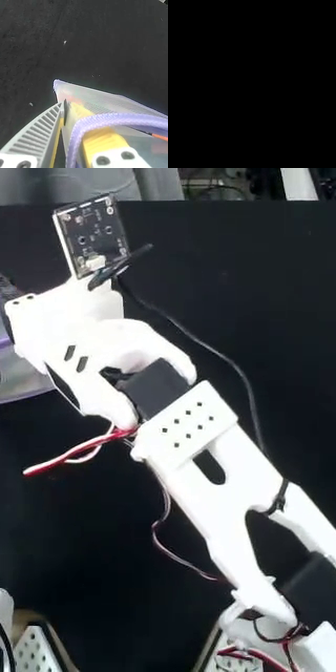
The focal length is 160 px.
Query: Guess how far the surface at (138, 52) is from the lens. I need it in mm.
Result: 296 mm
Query: the surface at (152, 76) or the surface at (86, 145) nearer to camera
Result: the surface at (86, 145)
Query: How far is the surface at (164, 30) from the surface at (130, 17)? I need it in mm.
Result: 72 mm
Query: The surface at (130, 17) is it farther from camera than the surface at (100, 148)? (Y/N)
Result: Y
Query: Give the depth of the surface at (110, 136) relative to the camera. I need it in mm.
Result: 90 mm
Query: From where this photo was taken, how far away is the surface at (164, 30)? I need it in mm.
Result: 309 mm
